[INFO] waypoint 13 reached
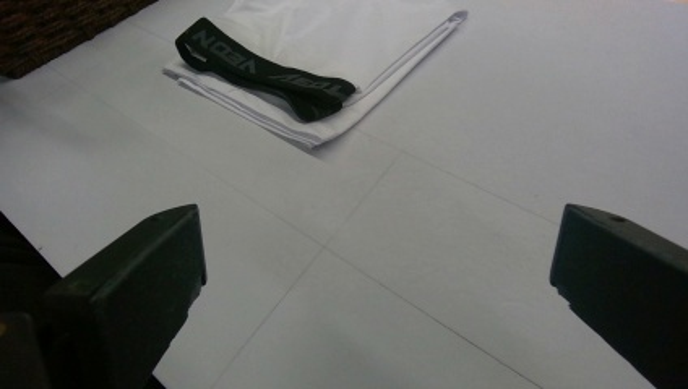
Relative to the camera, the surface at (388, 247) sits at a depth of 214 mm.
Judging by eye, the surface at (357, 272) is 206 mm from the camera.
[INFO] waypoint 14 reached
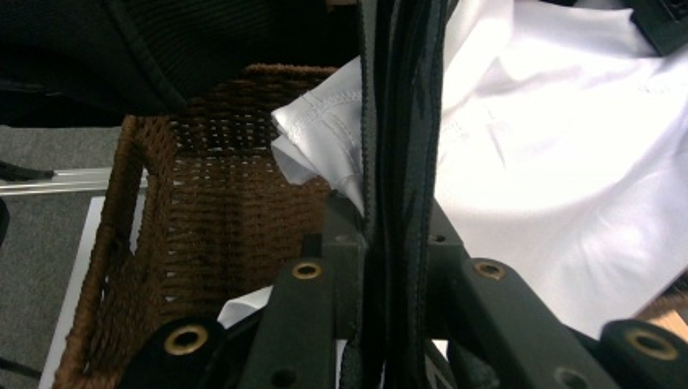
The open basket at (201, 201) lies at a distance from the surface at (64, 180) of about 1025 mm.
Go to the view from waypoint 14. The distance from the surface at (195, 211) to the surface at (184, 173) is 51 mm.
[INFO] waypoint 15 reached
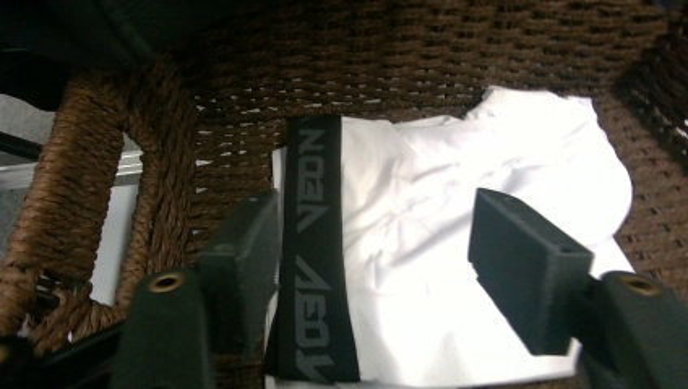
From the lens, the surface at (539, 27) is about 248 mm away.
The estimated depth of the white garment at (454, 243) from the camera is 202 mm.
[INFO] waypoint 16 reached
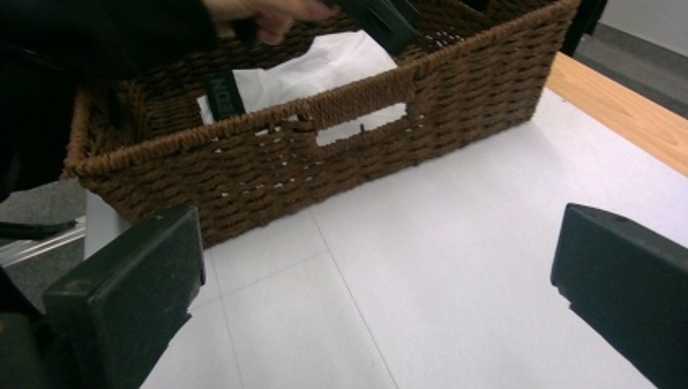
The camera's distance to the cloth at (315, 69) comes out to 434 mm.
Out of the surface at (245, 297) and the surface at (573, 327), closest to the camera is the surface at (573, 327).
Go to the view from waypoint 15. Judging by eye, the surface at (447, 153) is 253 mm from the camera.
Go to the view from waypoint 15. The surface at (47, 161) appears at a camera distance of 116 mm.
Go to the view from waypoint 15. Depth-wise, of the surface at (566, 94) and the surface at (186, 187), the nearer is the surface at (186, 187).
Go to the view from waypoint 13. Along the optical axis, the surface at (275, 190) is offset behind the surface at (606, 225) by 166 mm.
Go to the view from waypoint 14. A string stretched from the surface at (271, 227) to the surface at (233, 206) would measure 47 mm.
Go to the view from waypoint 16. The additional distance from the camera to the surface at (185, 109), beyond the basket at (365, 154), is 125 mm.
